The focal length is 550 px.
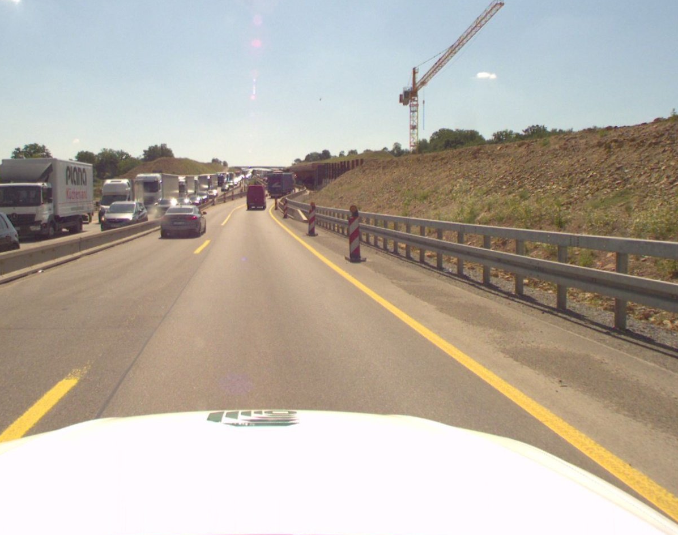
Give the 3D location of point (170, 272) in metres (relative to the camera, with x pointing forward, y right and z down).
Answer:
(12.22, -3.92, 0.13)

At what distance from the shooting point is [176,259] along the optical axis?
49.4 feet

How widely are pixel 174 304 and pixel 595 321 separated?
597cm

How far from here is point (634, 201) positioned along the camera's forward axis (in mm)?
17541

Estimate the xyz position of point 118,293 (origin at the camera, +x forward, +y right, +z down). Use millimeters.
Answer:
(9248, -3904, 473)

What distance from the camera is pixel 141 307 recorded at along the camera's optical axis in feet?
26.4

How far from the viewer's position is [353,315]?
7904 mm

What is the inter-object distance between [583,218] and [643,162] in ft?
11.9

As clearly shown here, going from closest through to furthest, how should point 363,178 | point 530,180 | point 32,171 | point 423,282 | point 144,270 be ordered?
1. point 423,282
2. point 144,270
3. point 32,171
4. point 530,180
5. point 363,178

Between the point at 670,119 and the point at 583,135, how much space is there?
12.8ft

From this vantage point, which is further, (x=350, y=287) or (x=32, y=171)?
(x=32, y=171)

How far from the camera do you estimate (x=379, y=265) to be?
14095mm

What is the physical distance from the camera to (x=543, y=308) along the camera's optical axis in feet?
30.3

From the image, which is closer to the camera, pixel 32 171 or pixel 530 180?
pixel 32 171

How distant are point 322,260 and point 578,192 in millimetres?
10544

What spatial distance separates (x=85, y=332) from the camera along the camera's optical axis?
6.45 metres

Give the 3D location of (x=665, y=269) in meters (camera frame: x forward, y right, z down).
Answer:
(12.88, 6.60, -0.05)

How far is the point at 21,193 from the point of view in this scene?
2270 centimetres

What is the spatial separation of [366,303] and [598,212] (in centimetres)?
1190

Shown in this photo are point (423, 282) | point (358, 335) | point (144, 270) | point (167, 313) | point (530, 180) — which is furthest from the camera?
point (530, 180)

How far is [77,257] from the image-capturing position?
14797 mm

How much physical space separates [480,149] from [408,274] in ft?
87.7

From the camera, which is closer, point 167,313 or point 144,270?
point 167,313
